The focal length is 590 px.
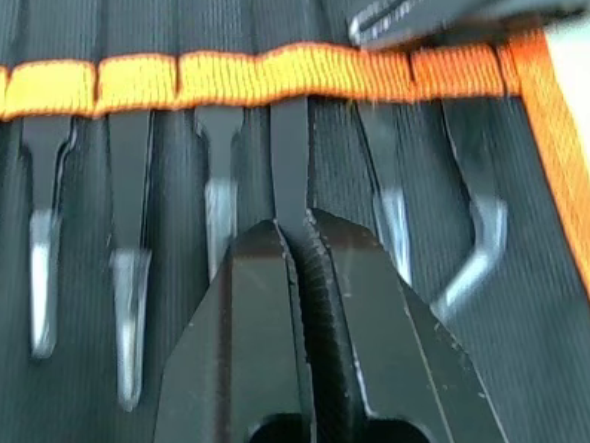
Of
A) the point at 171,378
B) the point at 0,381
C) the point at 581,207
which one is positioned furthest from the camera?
the point at 581,207

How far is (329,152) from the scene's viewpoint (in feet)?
0.377

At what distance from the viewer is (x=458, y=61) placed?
0.123 m

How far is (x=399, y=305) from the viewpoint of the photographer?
0.071 meters

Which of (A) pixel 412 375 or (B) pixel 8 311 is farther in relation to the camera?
(B) pixel 8 311

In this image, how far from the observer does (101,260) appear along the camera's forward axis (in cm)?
10.4

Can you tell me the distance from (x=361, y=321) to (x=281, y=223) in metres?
0.043

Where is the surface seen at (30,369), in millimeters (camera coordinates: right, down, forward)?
(-46, 26, 99)

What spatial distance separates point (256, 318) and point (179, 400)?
0.040 feet

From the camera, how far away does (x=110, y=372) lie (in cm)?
10.1

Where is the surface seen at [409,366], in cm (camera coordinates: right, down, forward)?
(1.2, 1.5, 6.5)

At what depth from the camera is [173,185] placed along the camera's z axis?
0.359ft

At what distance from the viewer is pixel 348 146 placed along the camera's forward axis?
0.116m

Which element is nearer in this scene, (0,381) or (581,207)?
(0,381)

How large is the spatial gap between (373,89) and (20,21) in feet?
0.242

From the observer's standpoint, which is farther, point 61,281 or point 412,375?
point 61,281

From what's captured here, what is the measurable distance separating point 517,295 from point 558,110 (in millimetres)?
41

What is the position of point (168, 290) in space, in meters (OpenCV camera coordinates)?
(-0.023, 0.012, 0.105)

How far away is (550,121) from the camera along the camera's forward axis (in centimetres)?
12.5

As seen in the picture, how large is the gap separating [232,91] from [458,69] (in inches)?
1.88

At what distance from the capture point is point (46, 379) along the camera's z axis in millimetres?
99

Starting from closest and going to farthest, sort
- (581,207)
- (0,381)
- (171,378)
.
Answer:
(171,378), (0,381), (581,207)

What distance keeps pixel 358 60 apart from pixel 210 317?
0.070 m
